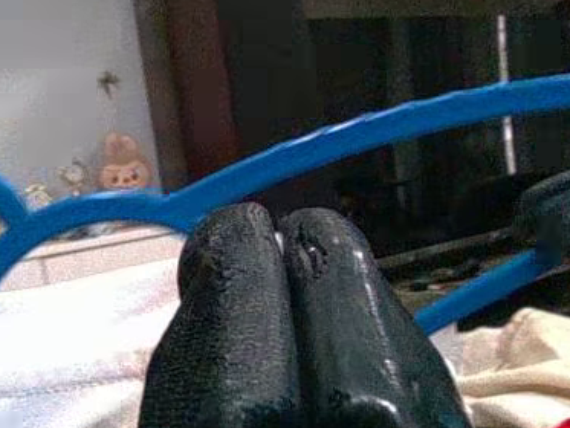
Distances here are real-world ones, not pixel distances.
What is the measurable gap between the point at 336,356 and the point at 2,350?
0.079 metres

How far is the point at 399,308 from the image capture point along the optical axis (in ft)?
0.237

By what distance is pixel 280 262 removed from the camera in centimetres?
7.9

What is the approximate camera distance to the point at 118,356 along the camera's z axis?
0.348ft

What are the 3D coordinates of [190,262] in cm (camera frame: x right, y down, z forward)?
(-1.2, 0.6, 7.9)

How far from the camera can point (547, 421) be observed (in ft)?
1.509

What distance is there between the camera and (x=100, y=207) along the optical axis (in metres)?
0.145

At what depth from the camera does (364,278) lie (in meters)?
0.074

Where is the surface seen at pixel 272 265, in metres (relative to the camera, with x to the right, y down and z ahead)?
(-0.002, 0.006, 0.075)

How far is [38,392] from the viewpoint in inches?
4.24

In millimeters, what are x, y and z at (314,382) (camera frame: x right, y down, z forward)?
(3, 17, 63)

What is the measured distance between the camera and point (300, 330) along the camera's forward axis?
0.227 ft

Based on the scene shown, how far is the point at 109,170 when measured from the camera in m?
1.431
